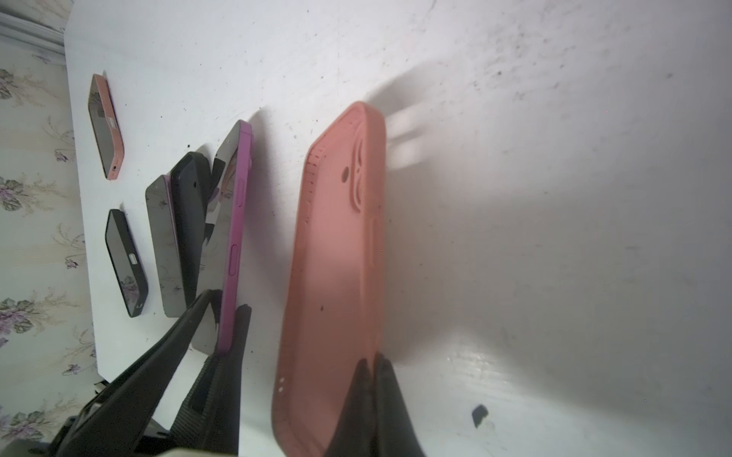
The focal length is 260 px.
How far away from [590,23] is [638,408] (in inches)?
4.95

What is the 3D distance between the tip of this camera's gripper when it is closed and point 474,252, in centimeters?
6.4

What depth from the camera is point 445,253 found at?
12.1 cm

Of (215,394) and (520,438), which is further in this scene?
(215,394)

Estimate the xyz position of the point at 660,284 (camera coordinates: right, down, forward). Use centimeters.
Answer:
(9.5, 1.8, 8.4)

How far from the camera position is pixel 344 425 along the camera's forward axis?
6.5 centimetres

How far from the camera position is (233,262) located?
0.167m

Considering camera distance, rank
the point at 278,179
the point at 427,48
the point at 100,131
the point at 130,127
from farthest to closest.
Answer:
the point at 100,131 → the point at 130,127 → the point at 278,179 → the point at 427,48

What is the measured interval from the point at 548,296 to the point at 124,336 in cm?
60.4

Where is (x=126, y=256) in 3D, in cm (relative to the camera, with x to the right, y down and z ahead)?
(-34.6, 3.9, 36.7)

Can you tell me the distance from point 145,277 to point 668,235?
49.8 cm

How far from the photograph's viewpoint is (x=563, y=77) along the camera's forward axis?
0.307ft

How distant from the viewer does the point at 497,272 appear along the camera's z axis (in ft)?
0.360

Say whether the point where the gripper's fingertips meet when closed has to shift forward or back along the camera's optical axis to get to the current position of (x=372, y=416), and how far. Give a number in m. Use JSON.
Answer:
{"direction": "back", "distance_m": 0.026}

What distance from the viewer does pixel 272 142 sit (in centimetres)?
18.4

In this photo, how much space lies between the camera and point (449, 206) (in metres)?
0.119

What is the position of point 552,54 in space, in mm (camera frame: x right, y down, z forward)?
(68, -60, 95)

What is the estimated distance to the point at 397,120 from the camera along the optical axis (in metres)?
0.130

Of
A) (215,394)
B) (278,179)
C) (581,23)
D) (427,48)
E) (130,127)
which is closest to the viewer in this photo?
(581,23)

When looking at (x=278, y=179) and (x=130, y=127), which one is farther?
(x=130, y=127)

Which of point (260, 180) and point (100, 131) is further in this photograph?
point (100, 131)

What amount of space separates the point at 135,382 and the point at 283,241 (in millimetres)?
99

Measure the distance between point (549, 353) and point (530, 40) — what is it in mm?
114

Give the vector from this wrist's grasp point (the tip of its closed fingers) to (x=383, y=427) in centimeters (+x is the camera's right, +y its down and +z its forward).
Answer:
(0.3, -0.3, -3.1)

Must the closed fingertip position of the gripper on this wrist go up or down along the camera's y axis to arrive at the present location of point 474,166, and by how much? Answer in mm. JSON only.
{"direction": "up", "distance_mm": 75}

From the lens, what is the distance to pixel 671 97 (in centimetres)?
8.0

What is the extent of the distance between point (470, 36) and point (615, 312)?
0.114 m
